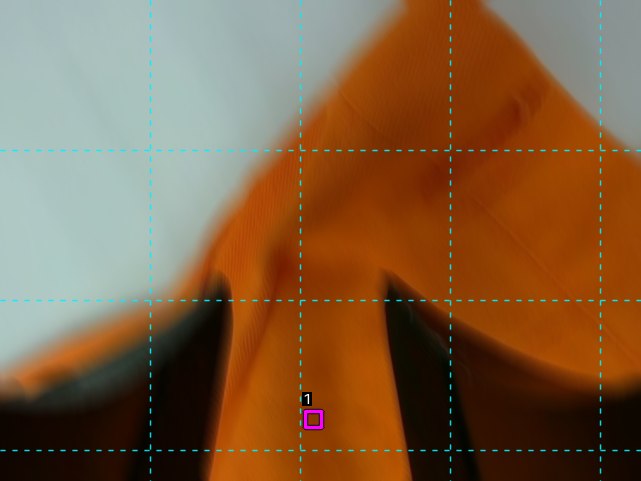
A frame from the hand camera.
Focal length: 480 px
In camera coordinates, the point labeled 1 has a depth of 18.7 cm.
